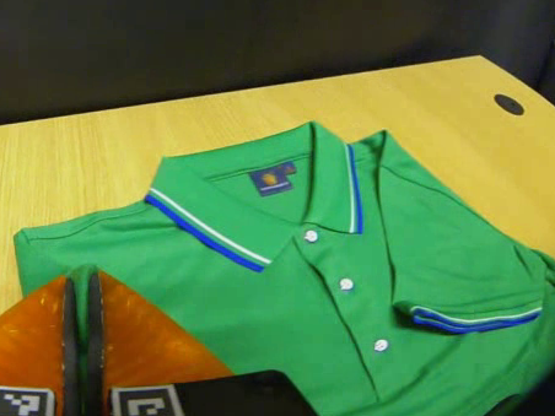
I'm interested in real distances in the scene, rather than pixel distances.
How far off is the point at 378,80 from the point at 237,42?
0.610ft

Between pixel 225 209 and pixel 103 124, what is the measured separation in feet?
0.470

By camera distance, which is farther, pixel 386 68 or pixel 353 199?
pixel 386 68

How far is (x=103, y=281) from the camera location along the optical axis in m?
0.138

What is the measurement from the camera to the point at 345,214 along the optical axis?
0.897ft

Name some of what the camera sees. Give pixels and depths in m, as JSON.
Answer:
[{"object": "green shirt", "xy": [346, 325], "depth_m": 0.221}]

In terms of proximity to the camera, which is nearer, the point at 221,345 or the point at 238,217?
the point at 221,345

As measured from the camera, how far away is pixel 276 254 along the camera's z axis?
247mm

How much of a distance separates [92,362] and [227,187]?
0.196 metres

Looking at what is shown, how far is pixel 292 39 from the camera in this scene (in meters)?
0.365

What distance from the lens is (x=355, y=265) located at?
250 mm

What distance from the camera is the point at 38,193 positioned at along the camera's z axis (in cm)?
23.1

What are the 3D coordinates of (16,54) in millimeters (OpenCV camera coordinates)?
(-203, -139, 238)

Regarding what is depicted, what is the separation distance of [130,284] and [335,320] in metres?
0.122

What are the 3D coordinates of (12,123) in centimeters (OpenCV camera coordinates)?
(-23.6, -8.3, 28.5)

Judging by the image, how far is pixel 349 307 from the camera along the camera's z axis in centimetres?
22.9

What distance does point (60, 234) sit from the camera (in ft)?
0.702

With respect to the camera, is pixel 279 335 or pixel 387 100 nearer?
pixel 279 335
